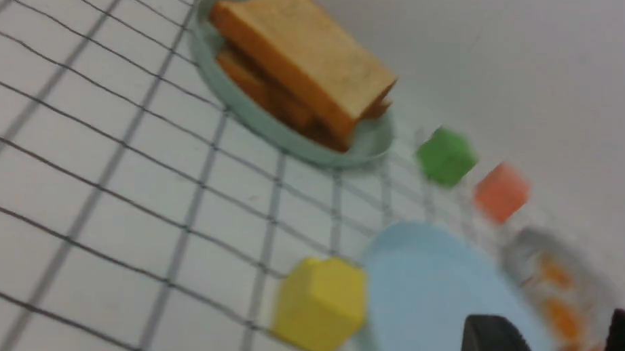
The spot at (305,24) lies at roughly 0.510 meters from the camera.
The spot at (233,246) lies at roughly 0.360 meters from the camera.
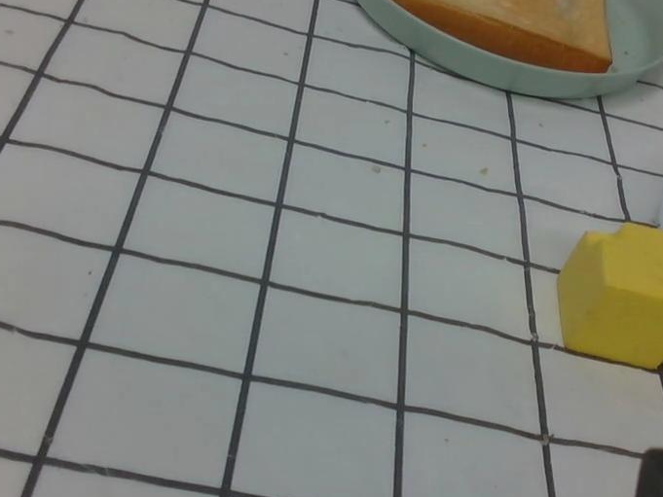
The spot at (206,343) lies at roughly 0.278 meters from the camera.
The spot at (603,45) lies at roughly 0.446 meters from the camera.
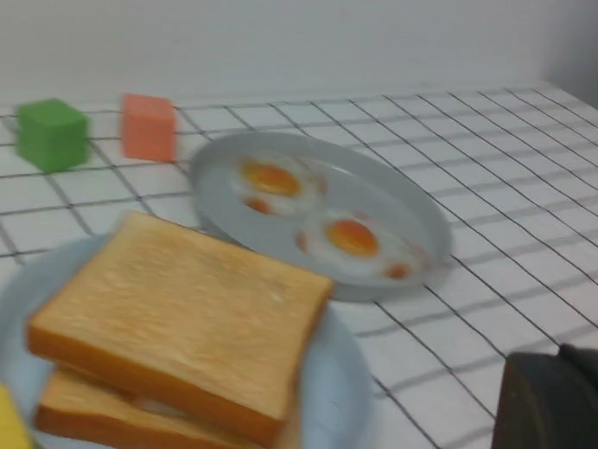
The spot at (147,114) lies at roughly 0.566 meters from the camera.
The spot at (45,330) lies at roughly 0.321 meters from the camera.
